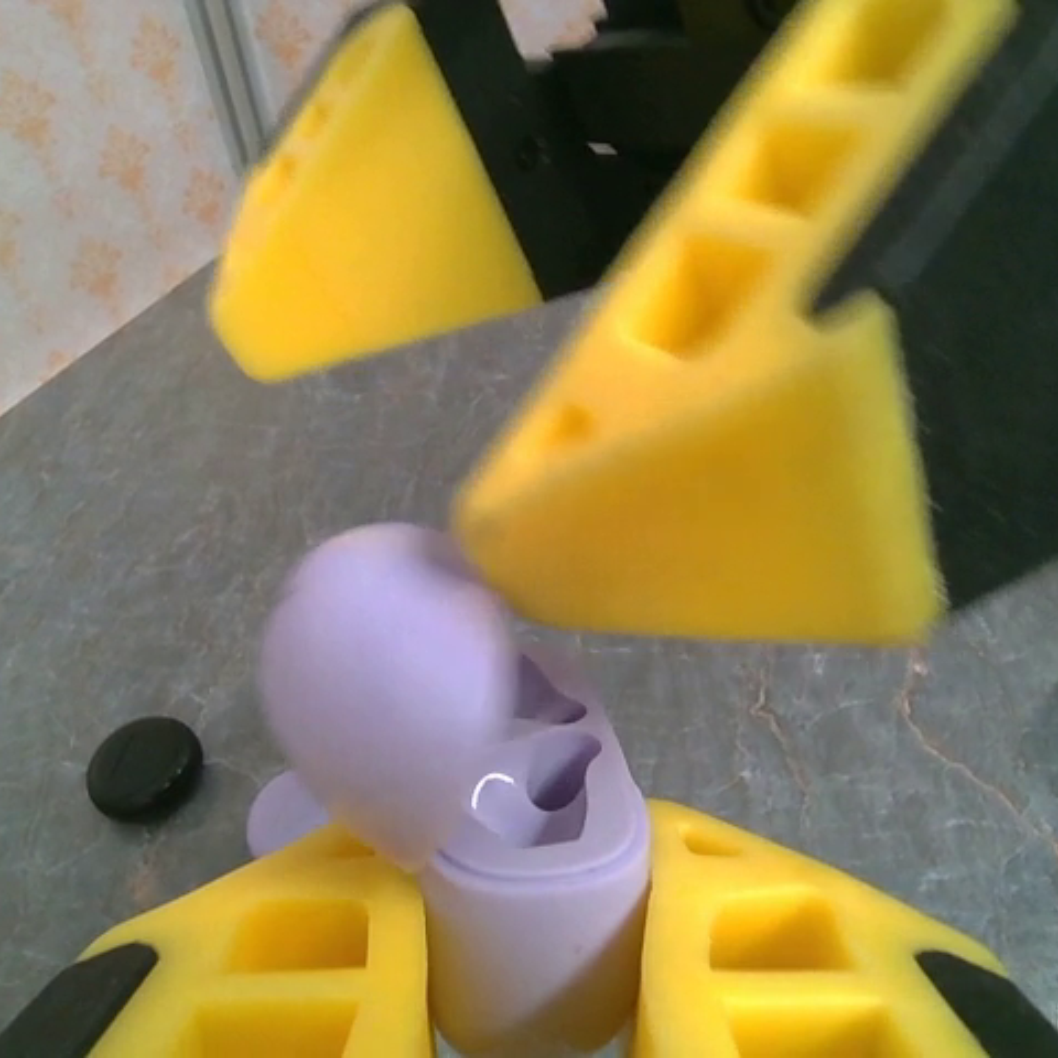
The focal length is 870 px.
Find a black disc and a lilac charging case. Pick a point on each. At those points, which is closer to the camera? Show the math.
Black disc: pixel (146, 768), depth: about 37.7 cm
Lilac charging case: pixel (532, 904), depth: about 6.4 cm
Comparison: 6.4 < 37.7
Closer: lilac charging case
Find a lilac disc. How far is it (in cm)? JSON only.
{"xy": [278, 816], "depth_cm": 35.6}
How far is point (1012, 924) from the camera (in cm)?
32.2
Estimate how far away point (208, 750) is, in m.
0.404
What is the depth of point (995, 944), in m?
0.318
